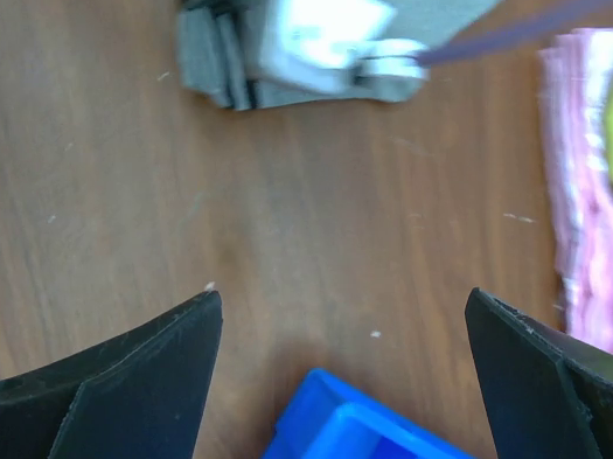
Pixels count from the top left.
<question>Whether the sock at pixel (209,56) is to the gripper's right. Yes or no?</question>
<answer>No.</answer>
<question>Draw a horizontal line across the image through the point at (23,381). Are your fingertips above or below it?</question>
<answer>In the image, the fingertips are above the point at (23,381).</answer>
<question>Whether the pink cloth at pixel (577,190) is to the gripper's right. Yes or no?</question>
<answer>Yes.</answer>
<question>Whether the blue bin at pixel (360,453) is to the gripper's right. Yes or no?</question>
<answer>Yes.</answer>
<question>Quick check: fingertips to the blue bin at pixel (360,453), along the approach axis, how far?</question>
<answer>Estimated 2.8cm.</answer>
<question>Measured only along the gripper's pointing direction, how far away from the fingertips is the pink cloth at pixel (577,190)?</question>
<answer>About 21.8cm, forward only.</answer>
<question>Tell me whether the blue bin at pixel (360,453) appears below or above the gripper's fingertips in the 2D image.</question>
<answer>In the 2D image, the blue bin at pixel (360,453) is below the gripper's fingertips.</answer>
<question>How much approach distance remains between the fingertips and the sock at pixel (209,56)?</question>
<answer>About 21.1cm along the axis.</answer>
